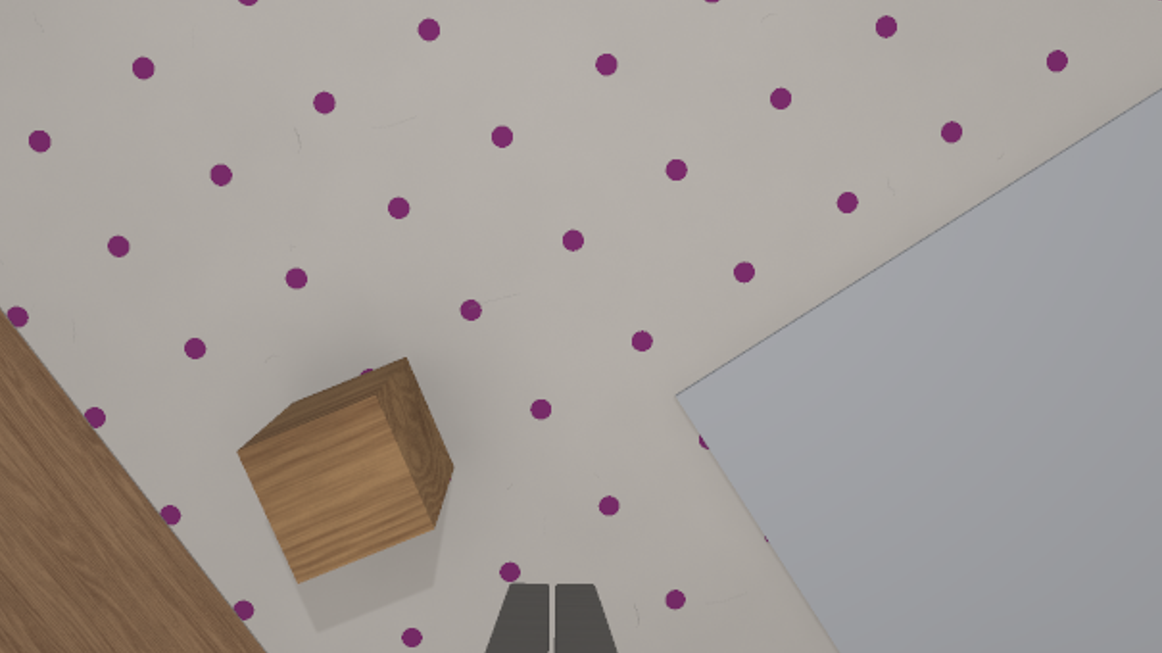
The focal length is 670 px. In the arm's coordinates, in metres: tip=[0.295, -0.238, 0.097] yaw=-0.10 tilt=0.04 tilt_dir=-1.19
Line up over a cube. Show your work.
Cube: pixel (350, 471)
Going straight down, the gripper lands at: (548, 425)
Error right in the image ≈ -0.049 m
Error up in the image ≈ 0.002 m
Image right, in the arm's axes = (cos(yaw), sin(yaw)) = (cos(-0.10), sin(-0.10)) = (0.995, -0.100)
Image up, in the arm's axes = (-sin(yaw), cos(yaw)) = (0.100, 0.995)
Move = error right × image right + error up × image up = -0.049 × (0.995, -0.100) + 0.002 × (0.100, 0.995) = (-0.049, 0.007) m
New position = tip + move = (0.295, -0.238) + (-0.049, 0.007) = (0.246, -0.231) m
Distance to move = √((-0.049)² + 0.007²) = 0.049 m
Lined up already (within 0.02 m)? 0.049 ≥ 0.02, so no
